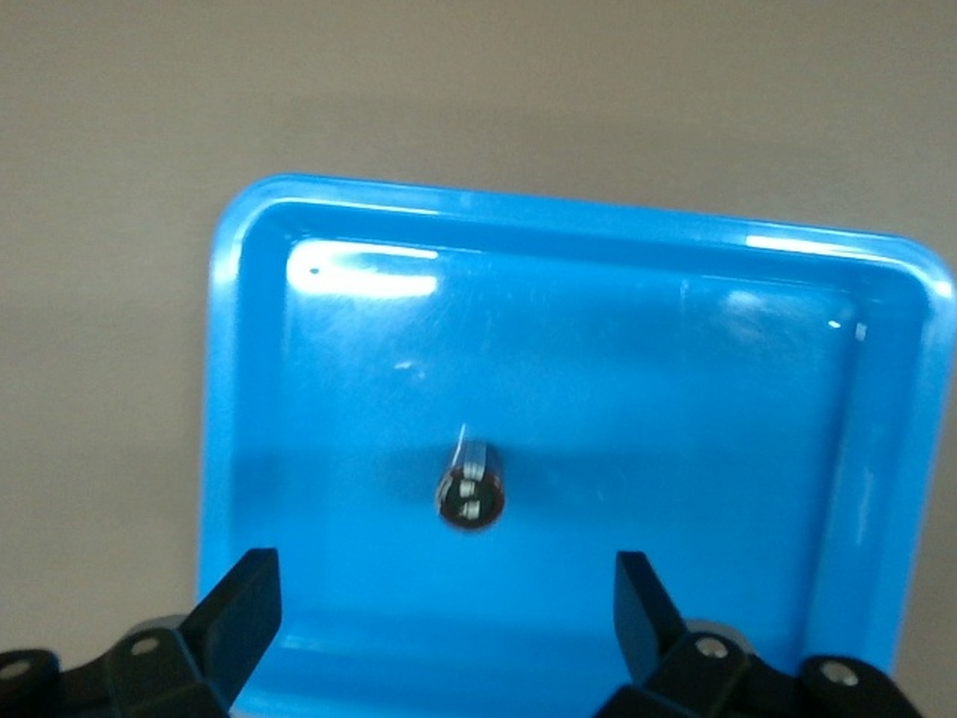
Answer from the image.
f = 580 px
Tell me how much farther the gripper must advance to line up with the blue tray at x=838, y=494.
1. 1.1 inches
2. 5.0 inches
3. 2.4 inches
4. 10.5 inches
2
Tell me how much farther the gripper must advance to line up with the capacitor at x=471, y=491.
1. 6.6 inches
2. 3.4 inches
2
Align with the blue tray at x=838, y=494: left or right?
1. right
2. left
1
